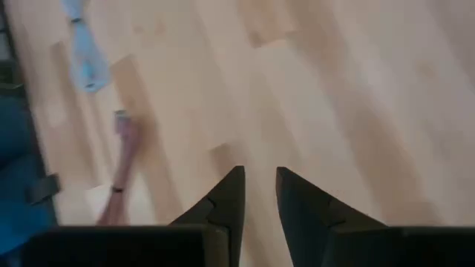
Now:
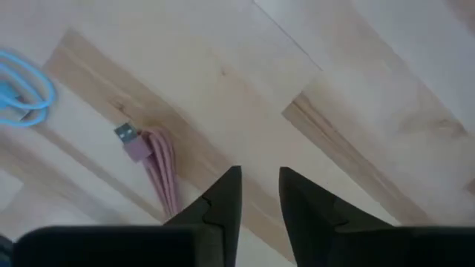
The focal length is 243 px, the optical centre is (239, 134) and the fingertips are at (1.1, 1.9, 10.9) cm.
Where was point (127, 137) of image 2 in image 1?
[119, 117]
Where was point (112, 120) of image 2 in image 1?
[122, 105]
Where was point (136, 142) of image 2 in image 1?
[121, 122]
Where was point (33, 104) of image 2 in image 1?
[95, 80]
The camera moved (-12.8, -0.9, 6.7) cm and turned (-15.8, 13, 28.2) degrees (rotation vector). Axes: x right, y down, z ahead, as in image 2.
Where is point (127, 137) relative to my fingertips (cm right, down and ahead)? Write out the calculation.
Same point in image 1: (119, 117)
Lens distortion: small
Without the rotation = (119, 117) rotated by (15.8, -13, -28.2) degrees = (28, 128)
Shift in x = 28 − 127 = -99 px
Pixels from centre = 28 − 239 = -211 px
Depth = (focal length × move right − pixels from centre × move ahead) / shift = (243 × (-12.8) − (-211) × 6.7) / (-99) = (-3110.4 − (-1413.7)) / (-99) = -1696.7 / (-99) = 17.1 cm
Right of the camera = (x − centre x) × depth / focal length = (127 − 239) × 17.1 / 243 = -7.9 cm
Down from the camera = (y − centre y) × depth / focal length = (137 − 134) × 17.1 / 243 = 0.2 cm
From the fingertips = (right, down, depth) − fingertips = (-7.9, 0.2, 17.1) − (1.1, 1.9, 10.9) = (-9.0, -1.7, 6.2) cm
Would closing now pinch that exact spot? no
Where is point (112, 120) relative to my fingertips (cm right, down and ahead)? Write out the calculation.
Same point in image 1: (122, 105)
Lens distortion: small
Without the rotation = (122, 105) rotated by (15.8, -13, -28.2) degrees = (21, 114)
Shift in x = 21 − 112 = -91 px
Pixels from centre = 21 − 239 = -218 px
Depth = (focal length × move right − pixels from centre × move ahead) / shift = (243 × (-12.8) − (-218) × 6.7) / (-91) = (-3110.4 − (-1460.6)) / (-91) = -1649.8 / (-91) = 18.1 cm
Right of the camera = (x − centre x) × depth / focal length = (112 − 239) × 18.1 / 243 = -9.5 cm
Down from the camera = (y − centre y) × depth / focal length = (120 − 134) × 18.1 / 243 = -1.0 cm
From the fingertips = (right, down, depth) − fingertips = (-9.5, -1.0, 18.1) − (1.1, 1.9, 10.9) = (-10.6, -2.9, 7.2) cm
Would closing now pinch that exact spot? no
